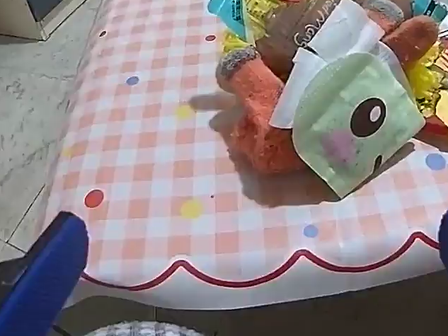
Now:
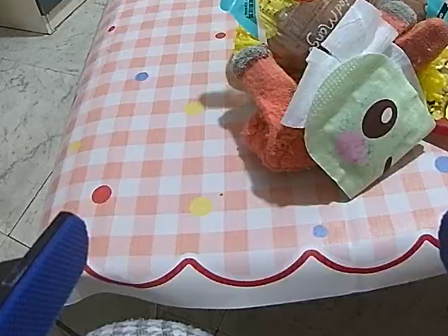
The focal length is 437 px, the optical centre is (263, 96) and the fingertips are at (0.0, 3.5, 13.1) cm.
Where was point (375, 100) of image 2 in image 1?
[363, 99]
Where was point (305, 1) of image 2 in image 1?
[292, 1]
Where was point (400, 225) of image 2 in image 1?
[391, 223]
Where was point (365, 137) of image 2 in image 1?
[354, 136]
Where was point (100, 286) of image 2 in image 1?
[94, 289]
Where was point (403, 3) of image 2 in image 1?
[390, 2]
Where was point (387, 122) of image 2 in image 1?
[376, 121]
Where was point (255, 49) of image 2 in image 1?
[243, 51]
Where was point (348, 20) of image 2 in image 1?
[334, 20]
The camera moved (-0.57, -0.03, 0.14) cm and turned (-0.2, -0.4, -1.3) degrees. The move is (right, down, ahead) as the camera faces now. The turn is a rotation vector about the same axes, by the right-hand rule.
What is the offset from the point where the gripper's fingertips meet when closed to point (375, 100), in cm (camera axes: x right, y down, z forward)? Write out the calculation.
In image 1: (363, 99)
Lens distortion: small
Corrected for the turn = (363, 99) rotated by (0.2, 0.4, 1.3) degrees = (366, 100)
Parallax in x = 366 - 375 = -9 px, too small to triangulate
Depth ~ 25.4 cm
Right of the camera ~ 6.7 cm
Down from the camera ~ 0.2 cm
Offset = (right, down, depth) - fingertips = (6.7, 0.2, 25.4) - (0.0, 3.5, 13.1) = (6.7, -3.3, 12.3) cm
Between the fingers? no
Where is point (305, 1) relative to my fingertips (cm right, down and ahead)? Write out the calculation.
In image 1: (292, 1)
Lens distortion: small
Corrected for the turn = (292, 1) rotated by (0.2, 0.4, 1.3) degrees = (297, 0)
Parallax in x = 297 - 305 = -8 px, too small to triangulate
Depth ~ 29.4 cm
Right of the camera ~ 2.8 cm
Down from the camera ~ -6.6 cm
Offset = (right, down, depth) - fingertips = (2.8, -6.6, 29.4) - (0.0, 3.5, 13.1) = (2.8, -10.1, 16.3) cm
Between the fingers? no
